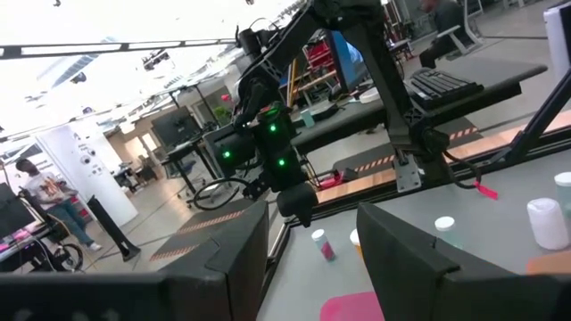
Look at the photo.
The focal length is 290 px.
Q: In which lateral direction, left or right, does the bottle near (544,209) sit relative to the gripper?
A: Right
Q: Would the bottle near (544,209) remain out ahead of the end effector after it moves 9 centimeters forward?
A: Yep
